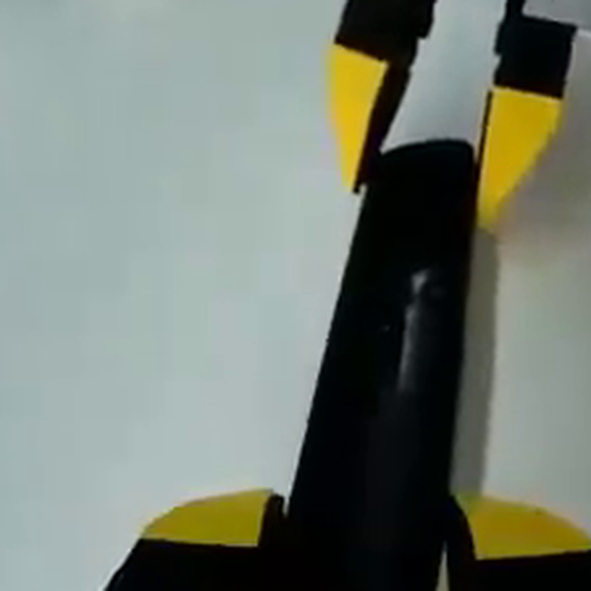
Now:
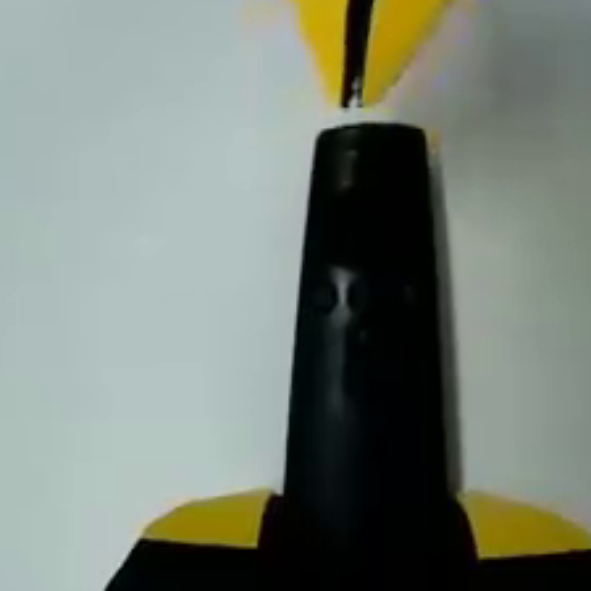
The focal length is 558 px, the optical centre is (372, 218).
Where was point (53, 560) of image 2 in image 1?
hidden
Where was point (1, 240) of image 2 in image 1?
[259, 253]
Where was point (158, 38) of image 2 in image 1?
hidden
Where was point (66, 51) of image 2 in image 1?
[285, 70]
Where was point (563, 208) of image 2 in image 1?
out of view
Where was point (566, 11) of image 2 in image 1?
out of view
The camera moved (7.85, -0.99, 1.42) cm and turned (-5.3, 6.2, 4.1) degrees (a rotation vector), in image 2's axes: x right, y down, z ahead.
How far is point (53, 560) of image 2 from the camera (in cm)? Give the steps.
Match in image 1: hidden, so can't triangulate
Estimated depth ≈ 11.0 cm
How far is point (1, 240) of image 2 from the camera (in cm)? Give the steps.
Match in image 1: (259, 253)
Lens distortion: too large to triangulate
Estimated depth ≈ 17.5 cm
